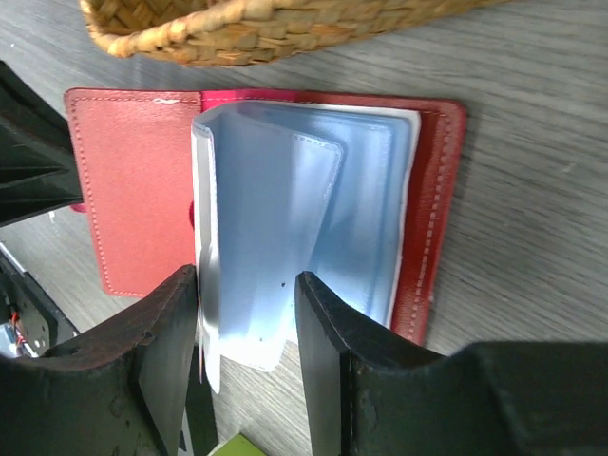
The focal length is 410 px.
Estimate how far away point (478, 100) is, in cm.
11.5
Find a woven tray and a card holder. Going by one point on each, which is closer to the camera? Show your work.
Woven tray: pixel (188, 32), depth: about 9.8 cm
Card holder: pixel (275, 165), depth: about 13.2 cm
Depths: 9.8 < 13.2
Closer: woven tray
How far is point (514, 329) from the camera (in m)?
0.125
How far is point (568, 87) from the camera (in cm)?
10.1
